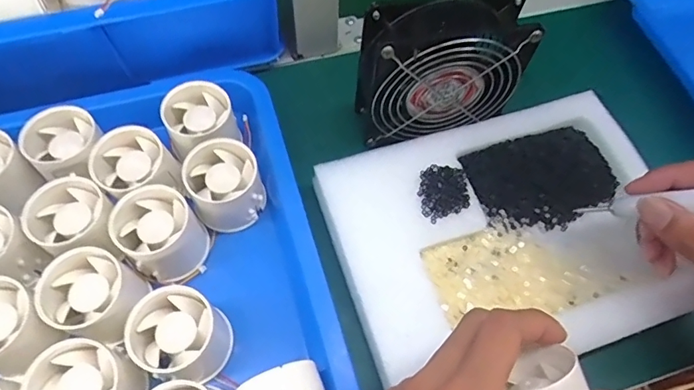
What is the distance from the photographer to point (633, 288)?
337 millimetres

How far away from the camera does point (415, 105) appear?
361 millimetres

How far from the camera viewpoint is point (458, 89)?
0.356 metres

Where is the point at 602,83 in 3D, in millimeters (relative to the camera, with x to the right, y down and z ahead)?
(299, -130, 547)

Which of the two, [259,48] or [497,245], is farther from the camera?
[259,48]

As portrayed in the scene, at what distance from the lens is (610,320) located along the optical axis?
0.318m

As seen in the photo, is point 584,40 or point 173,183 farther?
point 584,40

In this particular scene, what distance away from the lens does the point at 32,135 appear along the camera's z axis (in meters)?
0.348

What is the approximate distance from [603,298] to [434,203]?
5.31 inches

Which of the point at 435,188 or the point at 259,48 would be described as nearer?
the point at 435,188

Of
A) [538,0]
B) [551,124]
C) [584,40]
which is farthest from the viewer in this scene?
[538,0]

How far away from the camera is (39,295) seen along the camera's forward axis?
28.5 cm

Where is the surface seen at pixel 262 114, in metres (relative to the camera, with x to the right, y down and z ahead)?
(-0.069, -0.065, 0.379)

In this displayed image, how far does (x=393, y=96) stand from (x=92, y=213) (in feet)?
0.747

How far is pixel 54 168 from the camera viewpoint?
331 millimetres

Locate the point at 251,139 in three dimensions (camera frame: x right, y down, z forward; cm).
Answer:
(-8.0, -4.6, 39.0)

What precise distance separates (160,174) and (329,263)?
0.452 ft

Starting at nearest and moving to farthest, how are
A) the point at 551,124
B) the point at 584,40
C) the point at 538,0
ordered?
the point at 551,124 → the point at 584,40 → the point at 538,0

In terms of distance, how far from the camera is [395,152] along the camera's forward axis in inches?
14.32

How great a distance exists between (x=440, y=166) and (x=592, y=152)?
0.448 ft

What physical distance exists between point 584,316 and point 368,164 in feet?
0.603

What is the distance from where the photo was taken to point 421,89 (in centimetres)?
34.8

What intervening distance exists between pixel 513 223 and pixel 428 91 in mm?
119
